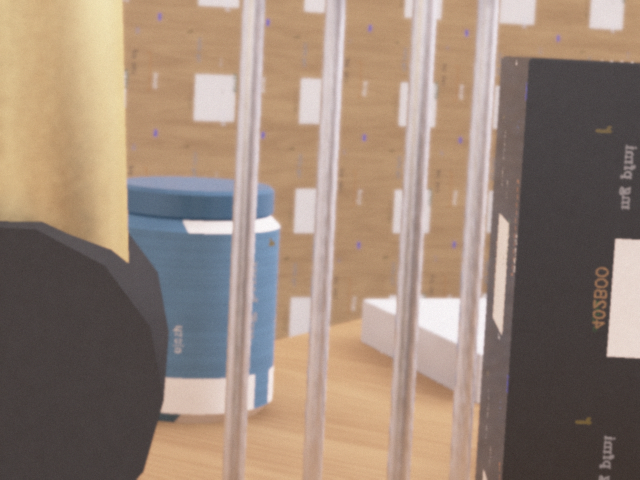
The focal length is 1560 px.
For this image, is the camera closer to the spot at (519, 361) or not, when compared with the spot at (440, 461)? Return a boolean.
=> True
Camera distance of the spot at (445, 20)? Reply in plain English.
=> Somewhere near 3.751 m.
Along the viewing direction, how far away is the spot at (391, 97)? Reply in plain English.
=> I'd estimate 3.722 m.
The spot at (440, 461) to the spot at (578, 274), how far? Reply in plain English.
=> Roughly 0.377 m.
Checking: how far is the spot at (257, 250) from my camera right now? Reply in plain English.
=> 0.777 m.
